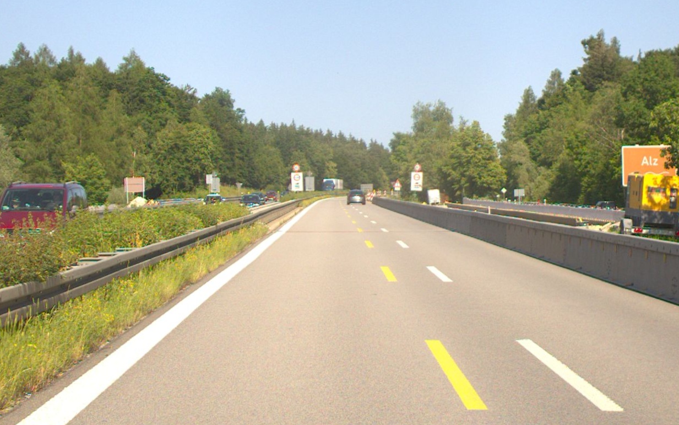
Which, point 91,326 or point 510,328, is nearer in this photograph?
point 91,326

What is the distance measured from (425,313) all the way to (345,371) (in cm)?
687

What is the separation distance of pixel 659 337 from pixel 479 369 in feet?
13.3

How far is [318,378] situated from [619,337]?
507 cm

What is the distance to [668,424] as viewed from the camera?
478 inches

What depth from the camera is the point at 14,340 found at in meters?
13.9

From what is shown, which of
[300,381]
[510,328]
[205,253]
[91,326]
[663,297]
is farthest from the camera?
[205,253]

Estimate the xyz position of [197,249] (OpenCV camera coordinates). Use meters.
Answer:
(-2.37, 0.61, 31.62)

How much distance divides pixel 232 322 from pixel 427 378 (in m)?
5.98

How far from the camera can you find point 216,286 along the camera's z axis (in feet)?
92.6

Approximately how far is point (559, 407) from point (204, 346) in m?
5.65

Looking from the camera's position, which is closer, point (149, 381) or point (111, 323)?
point (149, 381)

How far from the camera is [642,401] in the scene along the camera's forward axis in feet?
43.9

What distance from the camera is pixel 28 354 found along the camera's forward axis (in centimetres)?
1365

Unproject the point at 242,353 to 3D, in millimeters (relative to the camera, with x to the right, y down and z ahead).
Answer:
(-884, 1269, 17150)

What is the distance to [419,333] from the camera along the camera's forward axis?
1949 cm

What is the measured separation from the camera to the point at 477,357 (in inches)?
664

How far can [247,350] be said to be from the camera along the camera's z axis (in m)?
17.4

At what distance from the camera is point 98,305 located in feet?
62.6

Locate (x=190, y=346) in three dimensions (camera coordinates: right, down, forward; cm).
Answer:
(-141, 126, 1791)

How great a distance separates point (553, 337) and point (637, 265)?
11.1 metres

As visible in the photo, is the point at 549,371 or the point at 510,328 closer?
the point at 549,371

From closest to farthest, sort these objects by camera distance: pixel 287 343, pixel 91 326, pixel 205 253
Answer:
pixel 91 326, pixel 287 343, pixel 205 253
